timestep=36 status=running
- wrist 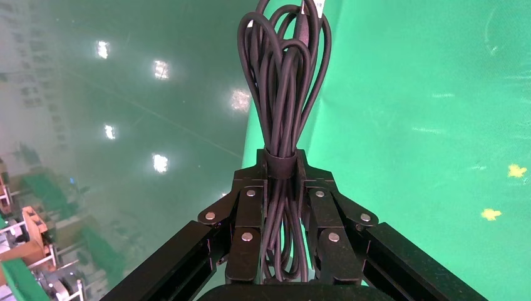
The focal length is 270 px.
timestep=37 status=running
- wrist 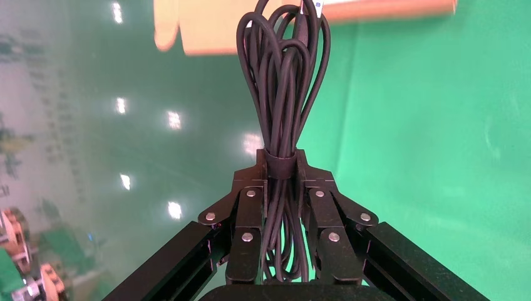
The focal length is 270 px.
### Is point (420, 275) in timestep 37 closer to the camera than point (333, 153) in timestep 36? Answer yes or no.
Yes

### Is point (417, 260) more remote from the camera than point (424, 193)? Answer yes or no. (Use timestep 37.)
No

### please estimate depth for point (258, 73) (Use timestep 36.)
6 inches

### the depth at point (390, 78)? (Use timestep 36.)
13 inches

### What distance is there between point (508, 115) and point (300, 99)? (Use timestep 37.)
10 inches

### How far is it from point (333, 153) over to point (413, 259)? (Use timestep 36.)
12 inches

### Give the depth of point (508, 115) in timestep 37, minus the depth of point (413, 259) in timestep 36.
7 inches

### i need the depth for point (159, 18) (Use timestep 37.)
20 inches

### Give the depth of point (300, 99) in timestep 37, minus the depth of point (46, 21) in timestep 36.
-23 inches

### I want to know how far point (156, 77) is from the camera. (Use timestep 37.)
21 inches

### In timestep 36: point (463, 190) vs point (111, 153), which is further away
Point (111, 153)

